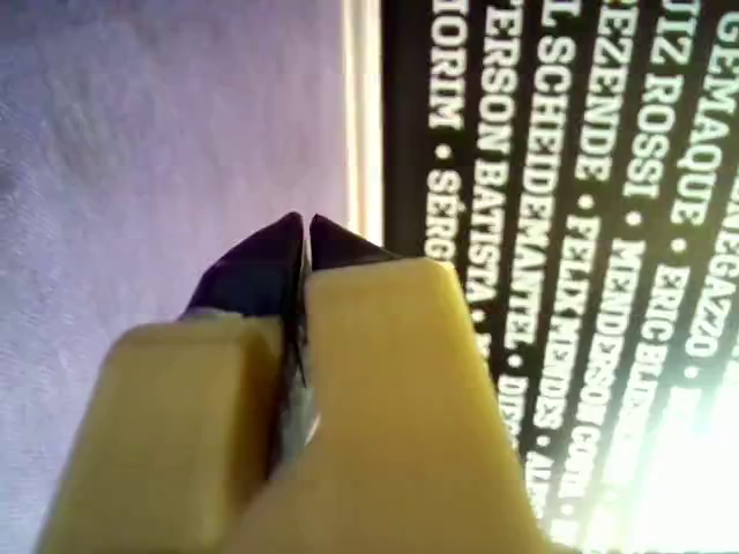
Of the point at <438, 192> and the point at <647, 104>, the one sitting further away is the point at <438, 192>.
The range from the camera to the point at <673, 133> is 50 cm.
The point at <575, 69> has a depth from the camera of 50 cm.
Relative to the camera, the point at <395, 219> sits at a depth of 62 cm.
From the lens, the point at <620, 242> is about 56 cm away.
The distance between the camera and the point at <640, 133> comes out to 51 cm.
